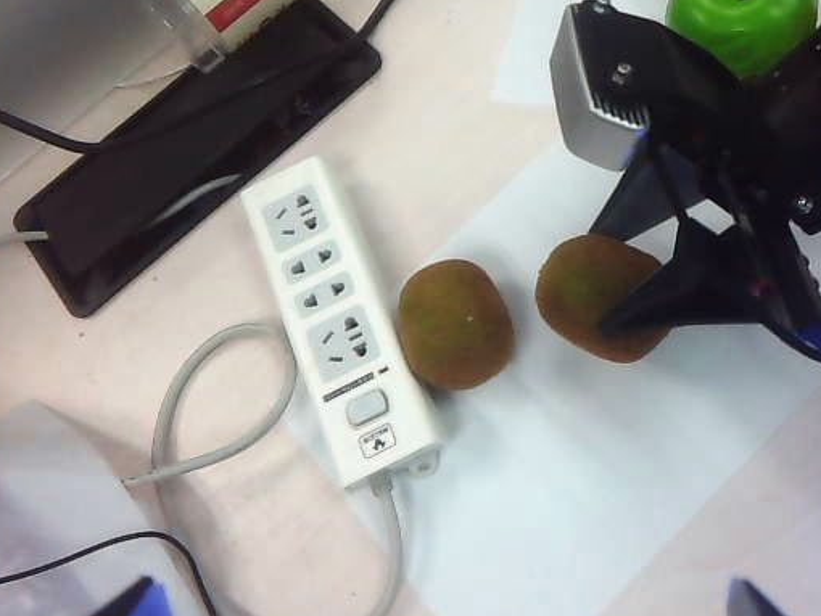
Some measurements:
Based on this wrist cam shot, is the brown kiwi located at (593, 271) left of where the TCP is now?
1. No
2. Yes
1
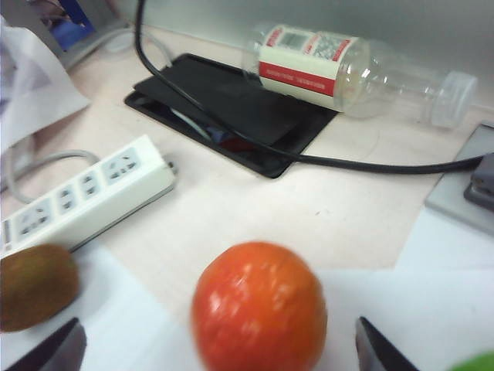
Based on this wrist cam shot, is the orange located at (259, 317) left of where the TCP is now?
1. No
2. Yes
1
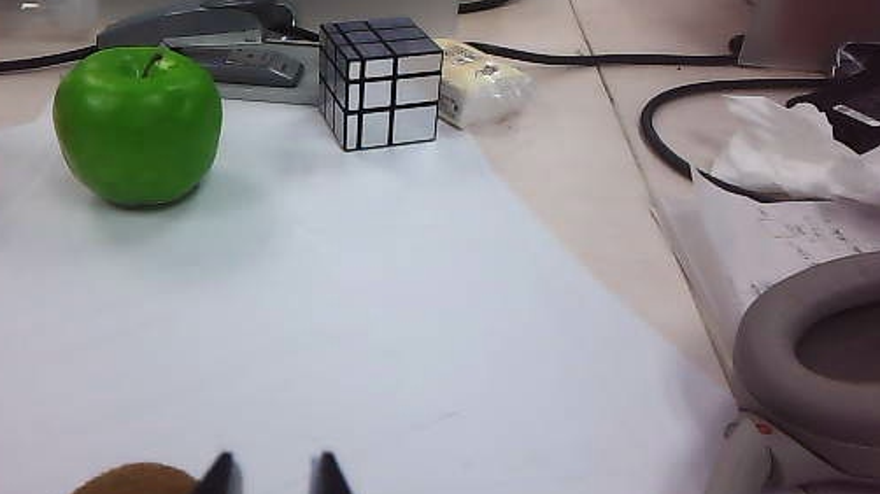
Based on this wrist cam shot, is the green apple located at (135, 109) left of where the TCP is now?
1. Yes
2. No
1
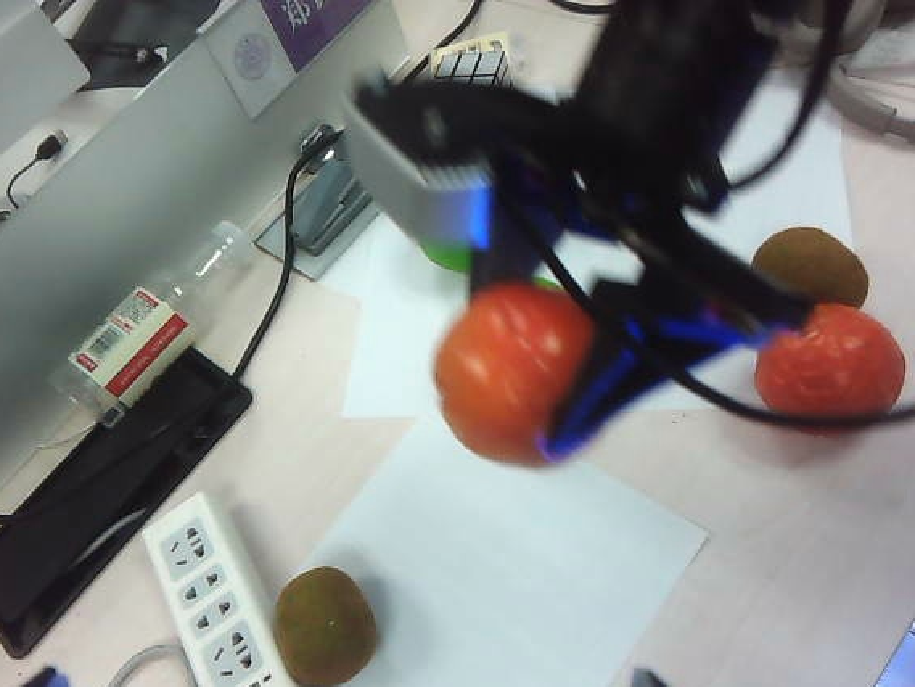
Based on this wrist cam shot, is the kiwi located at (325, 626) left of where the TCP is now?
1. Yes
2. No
1
